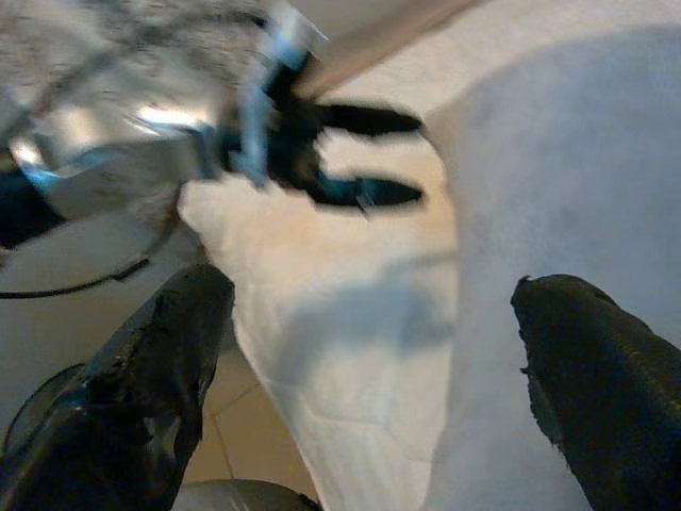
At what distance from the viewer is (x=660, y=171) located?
19.3cm

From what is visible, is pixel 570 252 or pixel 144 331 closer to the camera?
pixel 144 331

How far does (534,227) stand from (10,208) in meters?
0.309

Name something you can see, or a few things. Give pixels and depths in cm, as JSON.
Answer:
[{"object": "pillow", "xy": [553, 181], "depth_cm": 22.1}]

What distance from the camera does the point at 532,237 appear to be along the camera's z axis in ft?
0.707

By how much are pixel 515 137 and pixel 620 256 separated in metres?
0.103

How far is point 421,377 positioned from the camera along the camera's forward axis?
0.318m

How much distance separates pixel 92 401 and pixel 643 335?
8.5 centimetres

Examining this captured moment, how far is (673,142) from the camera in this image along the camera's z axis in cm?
19.9

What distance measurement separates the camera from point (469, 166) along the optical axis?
0.275m

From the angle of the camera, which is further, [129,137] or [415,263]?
[415,263]

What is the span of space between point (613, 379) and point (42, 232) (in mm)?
330

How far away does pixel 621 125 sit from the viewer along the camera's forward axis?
0.723ft

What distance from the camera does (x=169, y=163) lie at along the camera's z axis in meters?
0.282

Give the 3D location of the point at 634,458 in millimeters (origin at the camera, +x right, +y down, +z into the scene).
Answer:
(43, 30, 63)

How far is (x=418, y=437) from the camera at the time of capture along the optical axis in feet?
0.955

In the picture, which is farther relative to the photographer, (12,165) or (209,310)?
(12,165)

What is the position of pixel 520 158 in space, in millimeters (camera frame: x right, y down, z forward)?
(103, -53, 244)
